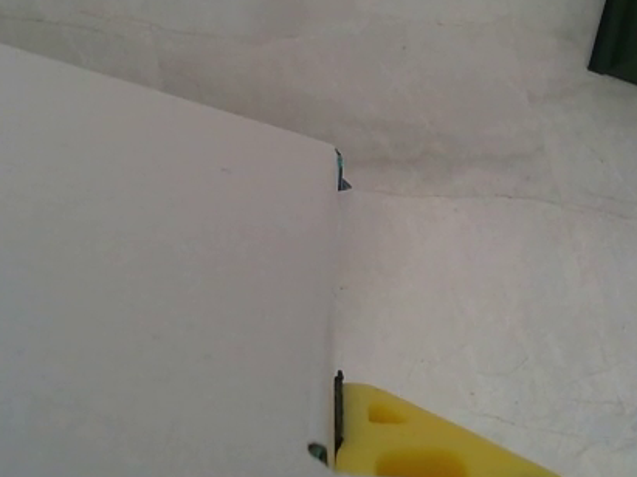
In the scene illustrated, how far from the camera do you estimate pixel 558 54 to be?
258 mm

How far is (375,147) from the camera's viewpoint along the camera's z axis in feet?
0.813

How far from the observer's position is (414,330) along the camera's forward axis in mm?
244

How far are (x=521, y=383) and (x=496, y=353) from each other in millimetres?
15

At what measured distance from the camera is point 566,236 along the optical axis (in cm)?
25.3

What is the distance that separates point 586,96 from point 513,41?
0.130ft

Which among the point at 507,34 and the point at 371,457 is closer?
the point at 371,457

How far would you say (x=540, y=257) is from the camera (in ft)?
0.823

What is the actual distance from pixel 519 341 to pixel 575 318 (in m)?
0.026

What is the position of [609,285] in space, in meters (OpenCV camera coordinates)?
(0.121, 0.019, 0.253)

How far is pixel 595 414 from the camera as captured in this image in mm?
248

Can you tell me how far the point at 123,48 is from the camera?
241 millimetres

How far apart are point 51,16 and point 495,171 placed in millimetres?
192

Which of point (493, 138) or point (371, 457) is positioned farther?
point (493, 138)

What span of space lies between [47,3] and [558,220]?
22.8cm

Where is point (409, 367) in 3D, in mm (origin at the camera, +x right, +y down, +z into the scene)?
(36, 50, 243)

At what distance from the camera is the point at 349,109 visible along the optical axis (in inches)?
9.76

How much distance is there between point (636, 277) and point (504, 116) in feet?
0.284

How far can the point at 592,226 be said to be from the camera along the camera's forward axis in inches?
10.00

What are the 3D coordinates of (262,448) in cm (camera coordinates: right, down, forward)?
(-0.6, 2.4, 7.3)

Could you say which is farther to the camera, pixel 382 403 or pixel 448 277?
pixel 448 277
